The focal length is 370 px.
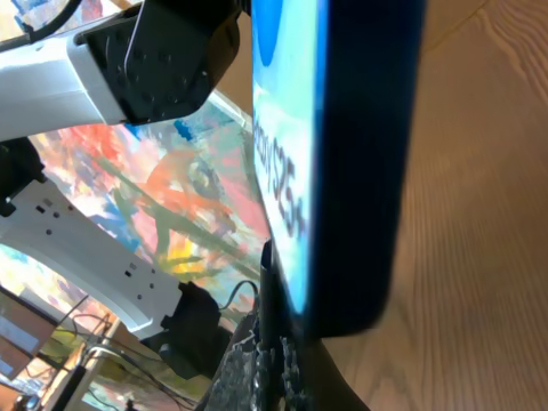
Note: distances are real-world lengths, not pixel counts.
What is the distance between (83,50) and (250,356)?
0.619 ft

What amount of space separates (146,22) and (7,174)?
0.785 ft

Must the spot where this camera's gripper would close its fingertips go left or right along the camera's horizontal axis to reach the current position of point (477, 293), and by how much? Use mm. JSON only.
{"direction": "right", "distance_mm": 176}

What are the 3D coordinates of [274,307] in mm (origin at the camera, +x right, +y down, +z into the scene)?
(0, 21, 75)

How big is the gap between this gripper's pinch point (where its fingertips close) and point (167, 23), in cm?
15.2

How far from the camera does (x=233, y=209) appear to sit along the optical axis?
43.45 inches

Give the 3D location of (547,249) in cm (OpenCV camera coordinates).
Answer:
(21.3, 3.4, 29.2)

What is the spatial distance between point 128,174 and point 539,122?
100.4cm

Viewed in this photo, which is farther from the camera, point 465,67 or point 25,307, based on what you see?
point 25,307

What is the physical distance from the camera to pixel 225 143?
955 millimetres

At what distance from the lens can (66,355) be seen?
1.921 m

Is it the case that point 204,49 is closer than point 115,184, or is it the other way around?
point 204,49

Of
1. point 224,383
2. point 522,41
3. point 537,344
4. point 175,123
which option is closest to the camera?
point 224,383

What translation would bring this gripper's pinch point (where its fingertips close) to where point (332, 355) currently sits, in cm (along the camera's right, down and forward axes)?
(6.8, 13.2, 31.7)

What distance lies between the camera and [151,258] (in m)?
1.348

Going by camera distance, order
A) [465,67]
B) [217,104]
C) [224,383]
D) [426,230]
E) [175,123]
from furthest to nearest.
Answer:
[175,123] > [217,104] > [465,67] > [426,230] > [224,383]

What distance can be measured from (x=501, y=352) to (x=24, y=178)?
42.5cm

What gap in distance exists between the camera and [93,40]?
0.620 ft

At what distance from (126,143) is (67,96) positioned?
2.827ft

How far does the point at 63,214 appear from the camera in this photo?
0.353m

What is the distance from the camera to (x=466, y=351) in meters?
0.294

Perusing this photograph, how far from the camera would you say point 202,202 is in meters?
1.111

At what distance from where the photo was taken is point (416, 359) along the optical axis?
0.326m

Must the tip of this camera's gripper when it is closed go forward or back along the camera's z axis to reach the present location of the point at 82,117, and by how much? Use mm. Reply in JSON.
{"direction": "forward", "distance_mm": 128}

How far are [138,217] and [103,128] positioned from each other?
0.330 metres

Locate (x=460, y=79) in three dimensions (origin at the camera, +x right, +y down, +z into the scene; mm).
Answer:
(276, -187, 552)
